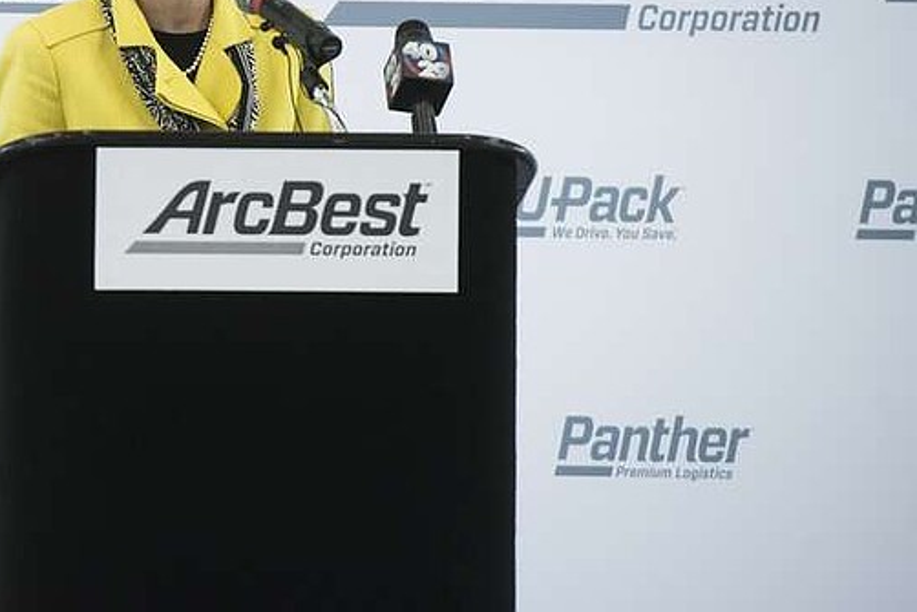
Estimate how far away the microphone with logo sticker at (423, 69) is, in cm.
579.7
